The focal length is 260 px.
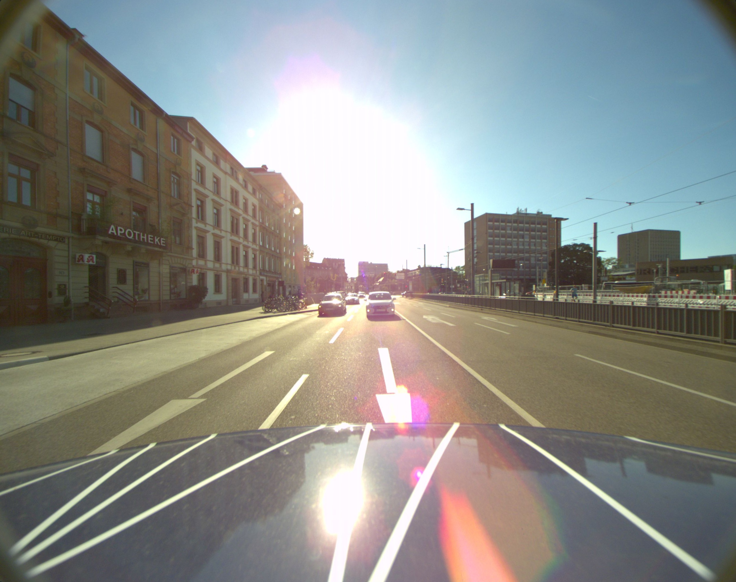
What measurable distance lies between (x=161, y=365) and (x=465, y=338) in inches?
340

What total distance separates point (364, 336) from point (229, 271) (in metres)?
24.8

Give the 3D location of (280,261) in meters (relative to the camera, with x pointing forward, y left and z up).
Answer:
(45.78, 15.76, 5.76)

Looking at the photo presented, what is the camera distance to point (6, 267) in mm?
11416

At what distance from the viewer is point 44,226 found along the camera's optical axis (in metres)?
12.5

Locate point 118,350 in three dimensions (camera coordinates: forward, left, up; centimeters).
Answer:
(736, 714, -160)

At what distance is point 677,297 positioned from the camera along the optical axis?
62.8 ft

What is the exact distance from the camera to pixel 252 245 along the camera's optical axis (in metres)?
34.8

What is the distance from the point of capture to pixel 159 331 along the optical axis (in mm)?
10626

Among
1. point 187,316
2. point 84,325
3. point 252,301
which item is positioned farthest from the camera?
point 252,301

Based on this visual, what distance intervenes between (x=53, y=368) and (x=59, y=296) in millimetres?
11473

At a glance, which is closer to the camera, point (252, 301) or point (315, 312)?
point (315, 312)

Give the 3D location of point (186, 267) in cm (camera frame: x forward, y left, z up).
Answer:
(2218, 1568, 227)

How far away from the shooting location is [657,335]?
755 cm

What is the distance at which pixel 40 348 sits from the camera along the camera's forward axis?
771 centimetres

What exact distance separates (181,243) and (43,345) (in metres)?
15.7

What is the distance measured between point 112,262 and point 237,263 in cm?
1517

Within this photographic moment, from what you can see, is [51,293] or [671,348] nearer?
[671,348]

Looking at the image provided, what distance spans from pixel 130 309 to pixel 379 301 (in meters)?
16.5

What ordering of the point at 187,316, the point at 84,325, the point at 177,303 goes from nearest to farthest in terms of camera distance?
the point at 84,325
the point at 187,316
the point at 177,303

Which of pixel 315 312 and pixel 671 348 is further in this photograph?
pixel 315 312

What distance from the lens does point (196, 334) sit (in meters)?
10.1

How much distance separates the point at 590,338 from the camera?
8.98m
